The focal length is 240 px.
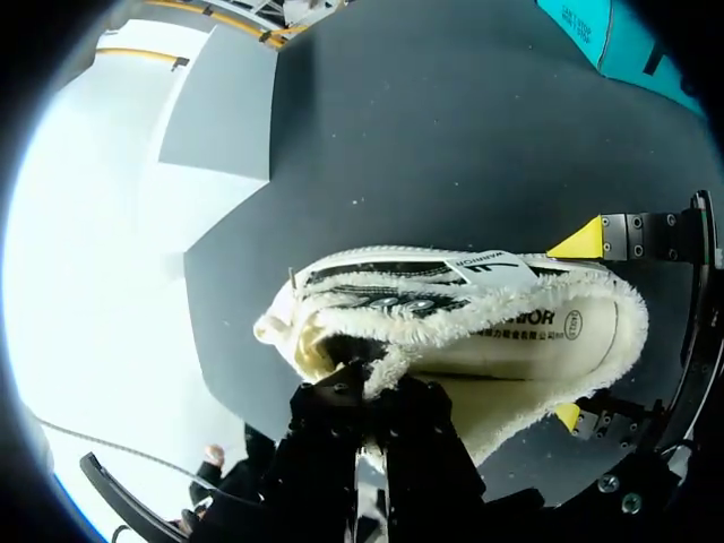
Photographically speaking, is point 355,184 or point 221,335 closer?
point 355,184

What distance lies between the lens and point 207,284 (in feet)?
1.186

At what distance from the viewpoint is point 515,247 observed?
13.3 cm

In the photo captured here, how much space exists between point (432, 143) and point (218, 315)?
0.390 meters

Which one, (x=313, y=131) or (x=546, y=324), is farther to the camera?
(x=313, y=131)

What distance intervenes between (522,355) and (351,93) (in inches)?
10.36

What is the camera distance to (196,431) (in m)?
0.987

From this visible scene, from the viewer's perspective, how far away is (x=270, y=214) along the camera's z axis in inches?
9.82

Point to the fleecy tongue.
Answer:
(390, 364)

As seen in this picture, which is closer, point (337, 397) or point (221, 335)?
point (337, 397)

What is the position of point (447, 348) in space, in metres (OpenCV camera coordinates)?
(0.046, 0.041, 0.131)

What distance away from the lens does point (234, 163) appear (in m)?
0.209

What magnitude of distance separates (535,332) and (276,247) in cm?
24.7

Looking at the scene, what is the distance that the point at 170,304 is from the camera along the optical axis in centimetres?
96.1

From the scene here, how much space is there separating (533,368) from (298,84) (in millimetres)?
376

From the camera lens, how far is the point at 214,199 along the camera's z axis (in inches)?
9.72

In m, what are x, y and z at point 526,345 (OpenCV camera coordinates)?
(0.090, 0.039, 0.112)

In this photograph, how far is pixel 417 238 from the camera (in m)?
0.167
